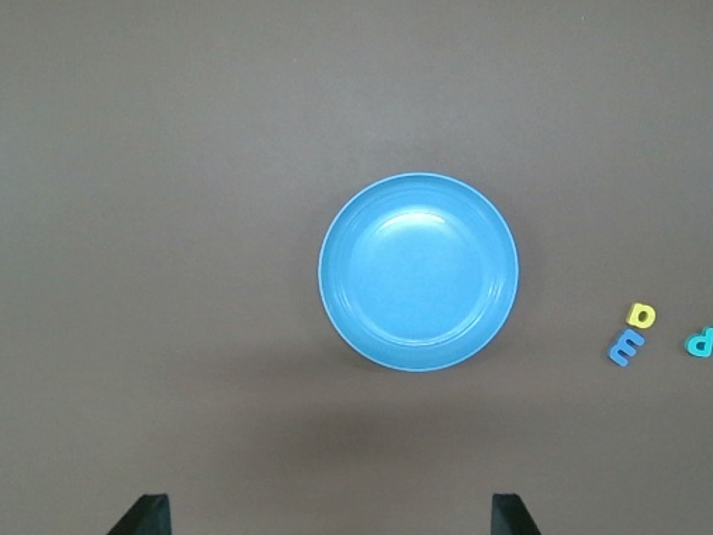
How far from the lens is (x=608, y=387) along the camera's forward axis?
1.855 ft

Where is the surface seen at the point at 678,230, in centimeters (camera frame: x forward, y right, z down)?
(55.1, 33.0, -3.8)

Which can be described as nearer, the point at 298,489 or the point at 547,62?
the point at 547,62

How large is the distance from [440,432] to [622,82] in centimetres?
40.1

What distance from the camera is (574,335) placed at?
56.3 centimetres

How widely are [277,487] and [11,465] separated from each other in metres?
0.298

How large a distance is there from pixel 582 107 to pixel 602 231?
125mm

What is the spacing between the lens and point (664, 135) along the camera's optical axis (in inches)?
21.42

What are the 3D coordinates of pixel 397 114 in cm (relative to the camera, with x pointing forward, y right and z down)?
(55.3, 4.1, -15.2)

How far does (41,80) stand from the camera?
1.848 ft

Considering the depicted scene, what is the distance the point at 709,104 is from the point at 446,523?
0.511 metres

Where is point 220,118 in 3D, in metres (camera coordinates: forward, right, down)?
(0.560, -0.137, -0.149)

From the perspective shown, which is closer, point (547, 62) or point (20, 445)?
point (547, 62)

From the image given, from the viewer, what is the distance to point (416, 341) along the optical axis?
0.559m

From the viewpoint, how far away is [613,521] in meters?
0.575

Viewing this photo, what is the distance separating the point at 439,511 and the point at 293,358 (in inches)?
9.21

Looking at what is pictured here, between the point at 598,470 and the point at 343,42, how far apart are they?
52.0 cm

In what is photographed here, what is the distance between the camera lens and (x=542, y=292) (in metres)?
0.561

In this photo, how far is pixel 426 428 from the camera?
576 mm

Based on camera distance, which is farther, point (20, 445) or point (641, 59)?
point (20, 445)

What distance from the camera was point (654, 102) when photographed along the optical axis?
542 millimetres
